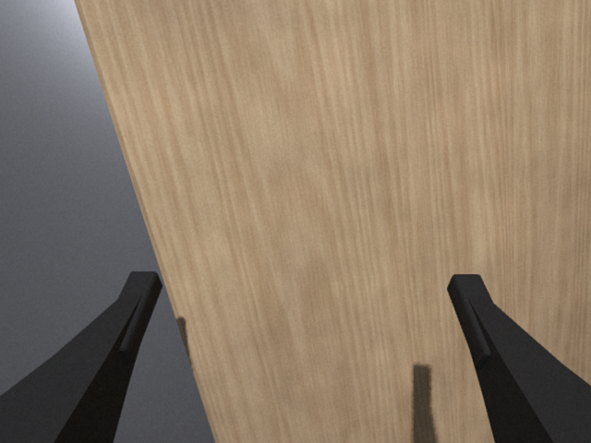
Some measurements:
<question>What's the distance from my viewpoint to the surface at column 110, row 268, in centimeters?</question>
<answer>87.1 centimeters</answer>
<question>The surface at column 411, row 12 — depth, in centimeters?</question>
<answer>13.4 centimeters</answer>
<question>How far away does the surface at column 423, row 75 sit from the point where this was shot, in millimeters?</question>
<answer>141 millimeters</answer>
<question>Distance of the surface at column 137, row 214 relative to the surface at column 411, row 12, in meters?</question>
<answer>0.843 meters</answer>
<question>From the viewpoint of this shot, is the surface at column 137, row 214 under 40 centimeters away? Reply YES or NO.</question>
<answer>NO</answer>
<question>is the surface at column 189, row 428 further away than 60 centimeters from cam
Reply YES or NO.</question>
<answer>YES</answer>
